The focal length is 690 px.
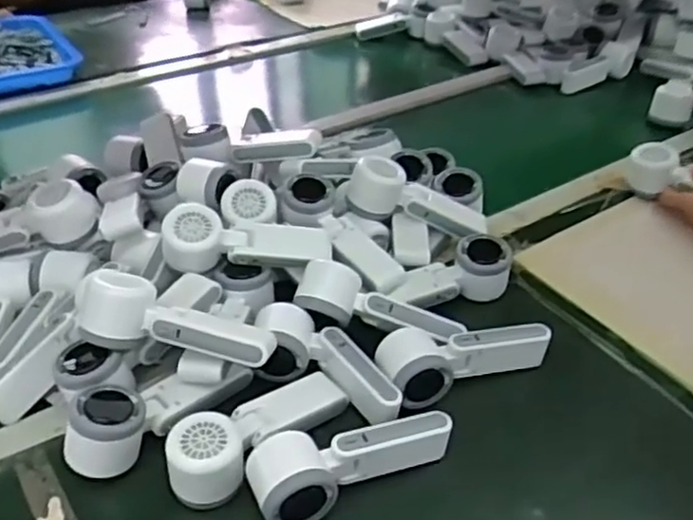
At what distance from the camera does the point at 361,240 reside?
73.0 centimetres

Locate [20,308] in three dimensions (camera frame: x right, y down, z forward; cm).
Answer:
(-32.1, 4.8, 68.1)

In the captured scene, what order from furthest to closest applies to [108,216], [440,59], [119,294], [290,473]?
[440,59], [108,216], [119,294], [290,473]

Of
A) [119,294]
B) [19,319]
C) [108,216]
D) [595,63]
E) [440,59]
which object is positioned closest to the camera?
[119,294]

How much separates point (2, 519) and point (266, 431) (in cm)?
20.8

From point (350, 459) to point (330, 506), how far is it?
39 millimetres

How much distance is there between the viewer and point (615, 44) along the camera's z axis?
1217mm

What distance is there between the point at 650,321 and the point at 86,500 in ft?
2.331

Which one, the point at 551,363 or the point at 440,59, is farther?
the point at 440,59

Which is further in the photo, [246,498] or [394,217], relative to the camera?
[394,217]

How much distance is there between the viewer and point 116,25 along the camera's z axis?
1.431m

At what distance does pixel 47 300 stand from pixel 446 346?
38.5cm

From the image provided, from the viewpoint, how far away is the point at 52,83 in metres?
1.157

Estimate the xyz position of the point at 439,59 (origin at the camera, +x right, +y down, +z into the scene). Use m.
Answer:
(0.182, -0.394, 1.360)

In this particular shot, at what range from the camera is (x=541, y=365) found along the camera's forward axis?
2.186 feet

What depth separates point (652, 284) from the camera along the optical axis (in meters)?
0.900

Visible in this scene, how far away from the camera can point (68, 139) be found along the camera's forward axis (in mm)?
1589

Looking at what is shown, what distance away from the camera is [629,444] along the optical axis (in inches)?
23.86

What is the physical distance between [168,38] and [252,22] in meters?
0.226

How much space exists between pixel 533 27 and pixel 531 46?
4.4 centimetres

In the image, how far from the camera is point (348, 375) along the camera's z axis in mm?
616

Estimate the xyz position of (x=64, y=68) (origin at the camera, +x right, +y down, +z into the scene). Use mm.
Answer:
(-477, -323, 1169)

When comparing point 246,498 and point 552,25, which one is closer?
point 246,498
